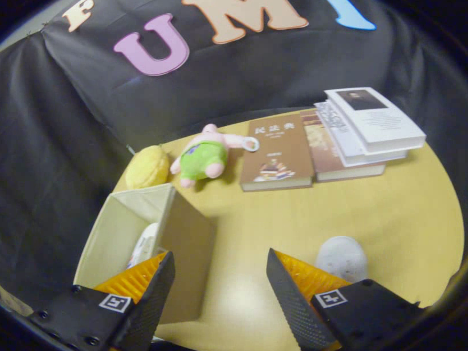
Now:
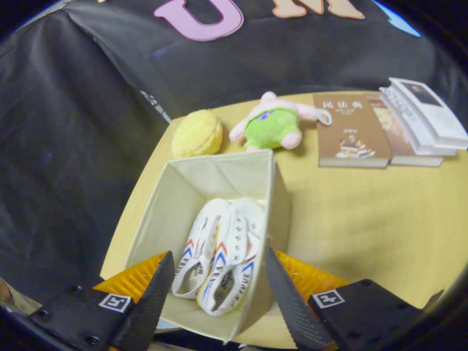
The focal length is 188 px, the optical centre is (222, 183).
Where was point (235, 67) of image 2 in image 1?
[184, 101]
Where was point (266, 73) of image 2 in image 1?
[214, 103]
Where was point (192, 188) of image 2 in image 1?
[134, 215]
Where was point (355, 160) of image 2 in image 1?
[275, 182]
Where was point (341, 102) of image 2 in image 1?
[273, 125]
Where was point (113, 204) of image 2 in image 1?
[84, 230]
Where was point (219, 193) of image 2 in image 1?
[155, 218]
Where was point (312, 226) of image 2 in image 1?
[233, 246]
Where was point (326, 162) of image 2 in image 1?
[248, 187]
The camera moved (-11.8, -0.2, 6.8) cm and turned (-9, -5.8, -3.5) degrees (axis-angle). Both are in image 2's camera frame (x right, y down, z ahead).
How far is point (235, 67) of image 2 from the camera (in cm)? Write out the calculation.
Match in image 1: (184, 101)
Lens distortion: too large to triangulate
Depth ≈ 61.5 cm
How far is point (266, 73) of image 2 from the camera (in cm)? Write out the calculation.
Match in image 1: (214, 103)
Lens distortion: too large to triangulate
Depth ≈ 61.0 cm
